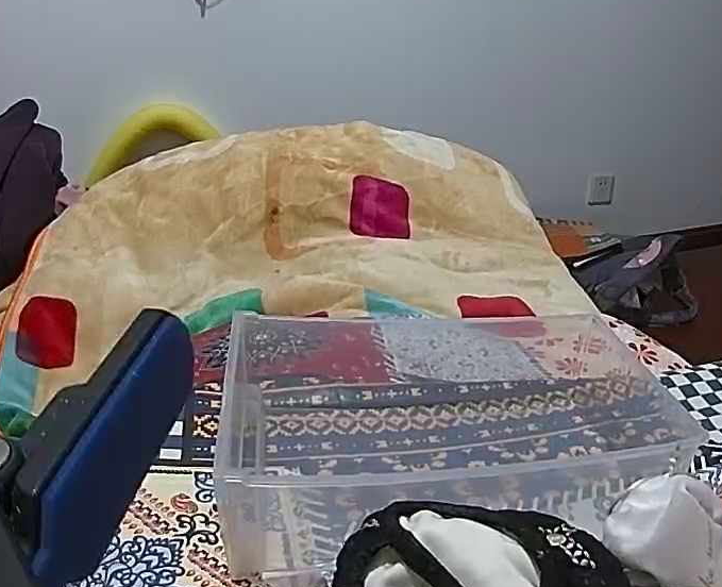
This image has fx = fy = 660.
Relative to the camera, the surface at [671, 363] sits at a depth of 639 mm.
From the camera's viewpoint, the closer of the surface at [590, 60] and the surface at [100, 356] is the surface at [100, 356].
The surface at [586, 185] sits 1939 mm from the camera.
In camera coordinates, the surface at [326, 563] has a depth of 331 mm.
The distance between the lens and the surface at [393, 404] is 476 mm.
The Euclidean distance from the surface at [590, 60] to the surface at [393, 404] measures 1616 mm.
The estimated depth of the surface at [401, 402] from the camera is 478 mm.
